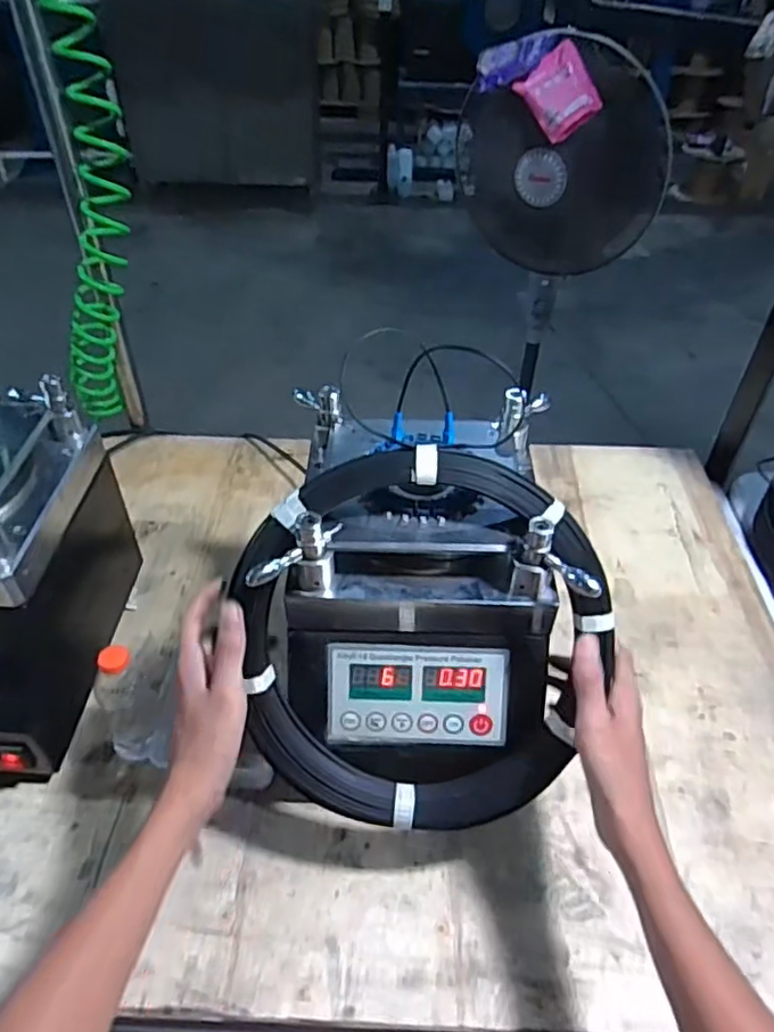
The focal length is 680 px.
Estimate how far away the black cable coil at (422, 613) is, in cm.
54.0
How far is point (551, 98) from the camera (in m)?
1.162
